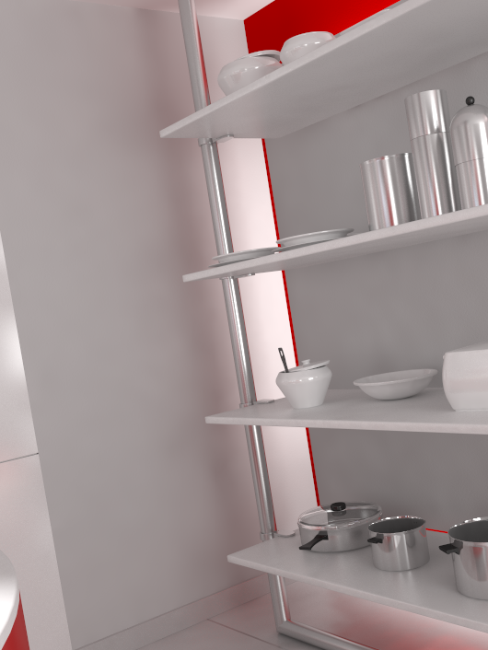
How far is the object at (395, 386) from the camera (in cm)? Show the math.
Endpoints: (354, 384), (436, 372)
Actual size: about 27.0 cm
Apparent size = sqrt((436 - 354)^2 + (384 - 372)^2) = 83 px
Focal length: about 820 px
Distance = focal length * actual size / apparent size = 820 * 27.0 / 83 = 266.7 cm
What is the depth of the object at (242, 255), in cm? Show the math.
Endpoints: (214, 261), (279, 247)
Actual size: about 23.0 cm
Apparent size = sqrt((279 - 214)^2 + (261 - 247)^2) = 66 px
Distance = focal length * actual size / apparent size = 820 * 23.0 / 66 = 285.8 cm
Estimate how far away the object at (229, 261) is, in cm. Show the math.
Endpoints: (209, 267), (267, 255)
Actual size: about 20.7 cm
Apparent size = sqrt((267 - 209)^2 + (267 - 255)^2) = 59 px
Distance = focal length * actual size / apparent size = 820 * 20.7 / 59 = 287.7 cm
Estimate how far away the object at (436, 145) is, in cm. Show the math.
Endpoints: (424, 90), (441, 214)
Actual size: about 32.9 cm
Apparent size = sqrt((441 - 424)^2 + (214 - 90)^2) = 125 px
Distance = focal length * actual size / apparent size = 820 * 32.9 / 125 = 215.8 cm
